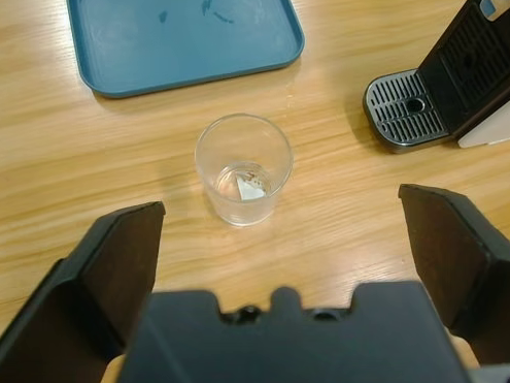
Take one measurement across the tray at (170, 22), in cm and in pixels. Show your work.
True span: about 24.2 cm
Edges: (73, 38), (289, 0)
Apparent span = sqrt((289 - 73)^2 + (38 - 0)^2) = 219 px
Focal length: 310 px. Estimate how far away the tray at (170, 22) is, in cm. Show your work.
Distance = focal length * true span / apparent span = 310 * 24.2 / 219 = 34.3 cm
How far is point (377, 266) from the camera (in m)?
0.302
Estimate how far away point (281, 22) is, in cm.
35.8
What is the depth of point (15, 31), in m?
0.317
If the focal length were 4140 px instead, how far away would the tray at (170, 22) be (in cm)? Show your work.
Distance = focal length * true span / apparent span = 4140 * 24.2 / 219 = 457.5 cm
